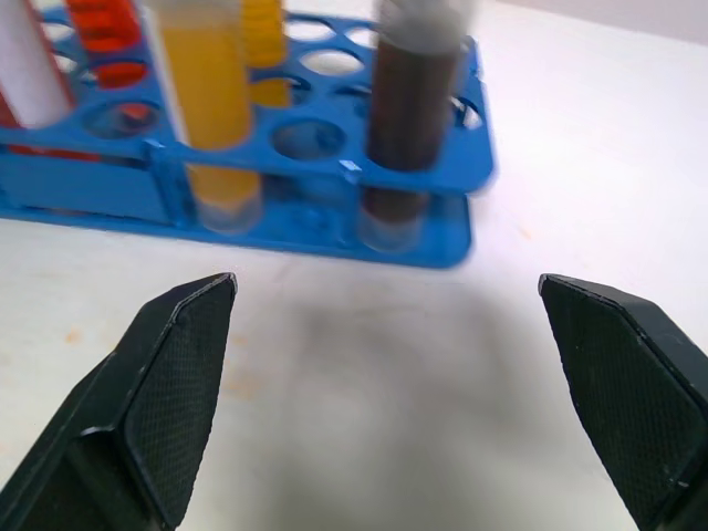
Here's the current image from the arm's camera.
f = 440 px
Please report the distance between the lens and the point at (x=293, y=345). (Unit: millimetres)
154
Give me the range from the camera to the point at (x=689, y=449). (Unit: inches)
2.4
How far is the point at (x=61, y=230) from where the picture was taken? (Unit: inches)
7.3
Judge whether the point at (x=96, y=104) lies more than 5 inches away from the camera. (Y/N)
Y
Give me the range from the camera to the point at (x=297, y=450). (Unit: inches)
5.1
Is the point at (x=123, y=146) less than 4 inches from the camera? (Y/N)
N
